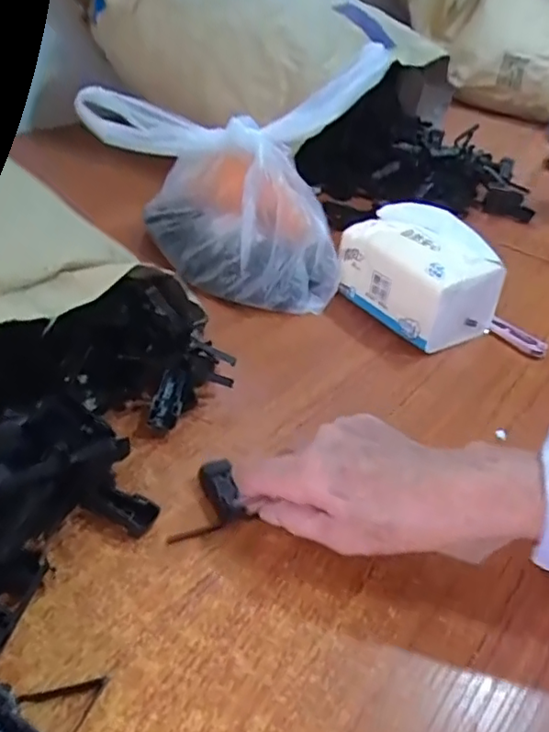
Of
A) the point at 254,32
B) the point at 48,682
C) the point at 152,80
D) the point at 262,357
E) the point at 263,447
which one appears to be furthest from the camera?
the point at 152,80

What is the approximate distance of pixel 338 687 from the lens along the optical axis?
29.0cm

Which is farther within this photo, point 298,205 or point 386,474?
point 298,205

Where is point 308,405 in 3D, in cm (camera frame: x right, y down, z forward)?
(2.7, 3.2, 46.4)

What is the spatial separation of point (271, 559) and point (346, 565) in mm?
44

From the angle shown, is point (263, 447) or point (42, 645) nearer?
point (42, 645)

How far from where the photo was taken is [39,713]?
0.269 meters

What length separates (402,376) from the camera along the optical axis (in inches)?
19.21

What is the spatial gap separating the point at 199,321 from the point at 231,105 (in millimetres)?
372

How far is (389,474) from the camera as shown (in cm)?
30.6

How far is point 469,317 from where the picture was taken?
52.9 centimetres

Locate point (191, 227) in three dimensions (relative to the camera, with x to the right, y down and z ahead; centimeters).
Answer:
(-8.6, -14.4, 60.3)

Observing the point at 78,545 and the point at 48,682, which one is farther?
the point at 78,545

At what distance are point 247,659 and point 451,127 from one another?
1.349 m

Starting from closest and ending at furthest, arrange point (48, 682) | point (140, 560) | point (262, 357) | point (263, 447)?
1. point (48, 682)
2. point (140, 560)
3. point (263, 447)
4. point (262, 357)

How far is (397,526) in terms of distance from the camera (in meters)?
0.302

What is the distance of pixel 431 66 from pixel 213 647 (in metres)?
0.858

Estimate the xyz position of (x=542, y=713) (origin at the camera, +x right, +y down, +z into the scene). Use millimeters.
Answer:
(131, 170, 285)

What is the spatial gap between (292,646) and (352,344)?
0.933 ft

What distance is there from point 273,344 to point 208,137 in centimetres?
20.9

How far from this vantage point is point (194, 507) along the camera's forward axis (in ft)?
1.212

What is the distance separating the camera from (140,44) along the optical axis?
30.30 inches

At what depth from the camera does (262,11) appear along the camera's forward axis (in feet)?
2.371
